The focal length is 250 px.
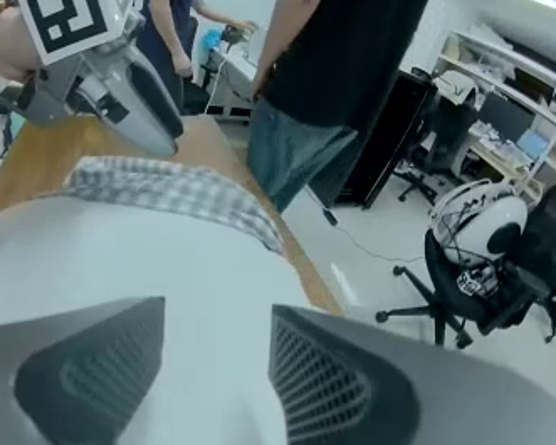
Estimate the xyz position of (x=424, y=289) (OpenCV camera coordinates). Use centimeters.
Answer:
(82.4, 39.3, 142.0)

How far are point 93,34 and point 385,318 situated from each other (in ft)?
4.97

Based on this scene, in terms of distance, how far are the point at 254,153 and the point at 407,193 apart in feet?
6.46

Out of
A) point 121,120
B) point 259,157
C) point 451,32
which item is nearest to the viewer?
point 121,120

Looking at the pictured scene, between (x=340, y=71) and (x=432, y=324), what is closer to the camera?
(x=340, y=71)

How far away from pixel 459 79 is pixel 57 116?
2.37 meters

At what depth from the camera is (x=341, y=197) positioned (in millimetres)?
1898

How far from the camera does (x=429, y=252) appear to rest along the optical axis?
1.23 m

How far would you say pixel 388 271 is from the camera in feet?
5.26

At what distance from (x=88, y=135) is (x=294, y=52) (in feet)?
1.91

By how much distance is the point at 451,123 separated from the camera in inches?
71.99

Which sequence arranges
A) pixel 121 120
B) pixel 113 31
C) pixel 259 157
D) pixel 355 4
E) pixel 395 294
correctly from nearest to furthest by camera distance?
1. pixel 113 31
2. pixel 121 120
3. pixel 355 4
4. pixel 259 157
5. pixel 395 294

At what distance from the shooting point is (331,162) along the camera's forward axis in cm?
175.8

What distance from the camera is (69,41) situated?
0.11 meters

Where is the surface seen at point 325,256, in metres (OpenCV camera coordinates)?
(0.272, 0.196, 1.527)

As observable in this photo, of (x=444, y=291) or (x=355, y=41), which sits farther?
(x=444, y=291)

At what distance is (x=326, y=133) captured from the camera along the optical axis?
682mm

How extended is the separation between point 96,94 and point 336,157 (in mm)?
1681

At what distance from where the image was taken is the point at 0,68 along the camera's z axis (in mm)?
119

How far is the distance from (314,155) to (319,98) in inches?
8.22

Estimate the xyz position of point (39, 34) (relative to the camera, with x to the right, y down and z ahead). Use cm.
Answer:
(-16.2, -12.6, 9.9)

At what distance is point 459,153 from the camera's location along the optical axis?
1913 millimetres

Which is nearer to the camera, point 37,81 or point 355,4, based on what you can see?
point 37,81
